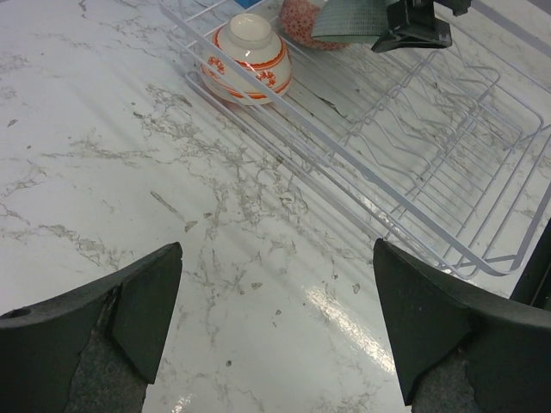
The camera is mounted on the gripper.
<question>Estimate the distance that separates the surface at <111, 267> and the surface at <275, 192>. (in inches) Roughly is fine.</question>
<answer>about 7 inches</answer>
<question>Estimate the true distance between the surface at <4, 151> and the surface at <351, 246>. (in inches) Roughly is fine.</question>
<answer>about 15 inches</answer>
<question>Find the depth of the surface at <111, 267>. (in inches) Roughly is fine.</question>
<answer>about 13 inches</answer>
<question>If I drew a straight line from the surface at <513, 373> to the surface at <225, 374>, how long would it be, in inches? Roughly is fine.</question>
<answer>about 11 inches</answer>
